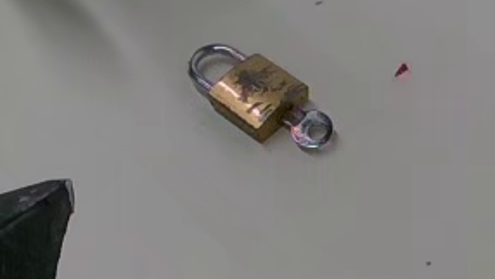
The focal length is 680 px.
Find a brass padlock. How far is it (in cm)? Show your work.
Location: (255, 94)
Edge pixels: (240, 129), (281, 67)
Span in pixels = √((281 − 240)² + (129 − 67)²) = 74 px
Physical span ≈ 2.5 cm
Depth = focal length × physical span ÷ span in pixels = 680 × 2.5 ÷ 74 = 23.0 cm
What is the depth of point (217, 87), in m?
0.218
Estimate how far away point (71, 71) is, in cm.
24.2
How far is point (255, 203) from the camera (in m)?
0.201
